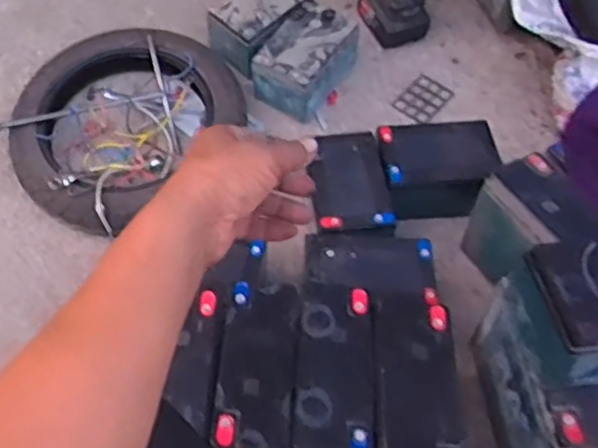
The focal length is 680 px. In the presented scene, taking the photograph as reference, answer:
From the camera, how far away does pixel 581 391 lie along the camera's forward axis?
0.71 m

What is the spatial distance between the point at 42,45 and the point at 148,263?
86.5 cm

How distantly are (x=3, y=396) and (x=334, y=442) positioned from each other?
1.365ft

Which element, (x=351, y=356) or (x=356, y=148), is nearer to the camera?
(x=351, y=356)

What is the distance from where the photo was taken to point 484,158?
101.4 centimetres

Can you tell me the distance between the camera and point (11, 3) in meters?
1.16

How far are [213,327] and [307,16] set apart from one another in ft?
1.81

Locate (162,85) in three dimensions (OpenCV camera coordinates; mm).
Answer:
(-217, -221, 1050)

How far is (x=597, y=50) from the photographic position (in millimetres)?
970

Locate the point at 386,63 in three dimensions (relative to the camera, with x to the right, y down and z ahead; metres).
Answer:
(0.140, -0.267, 1.137)

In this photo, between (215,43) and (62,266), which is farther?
(215,43)

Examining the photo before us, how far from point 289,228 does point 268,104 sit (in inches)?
22.34

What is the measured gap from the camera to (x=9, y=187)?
98.2 cm

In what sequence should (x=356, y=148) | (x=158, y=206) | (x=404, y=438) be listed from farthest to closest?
(x=356, y=148) > (x=404, y=438) > (x=158, y=206)

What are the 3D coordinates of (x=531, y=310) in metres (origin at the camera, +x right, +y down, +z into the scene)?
(0.216, 0.078, 0.714)

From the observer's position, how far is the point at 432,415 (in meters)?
0.69

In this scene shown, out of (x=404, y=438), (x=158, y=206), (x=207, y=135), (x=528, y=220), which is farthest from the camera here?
(x=528, y=220)

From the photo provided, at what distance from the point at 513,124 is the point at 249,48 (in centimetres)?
42.9

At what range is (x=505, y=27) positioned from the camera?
118.2 cm

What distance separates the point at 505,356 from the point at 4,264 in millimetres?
647

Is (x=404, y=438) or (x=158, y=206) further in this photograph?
(x=404, y=438)

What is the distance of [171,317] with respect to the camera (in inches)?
15.75

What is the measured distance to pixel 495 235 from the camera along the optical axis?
920 mm
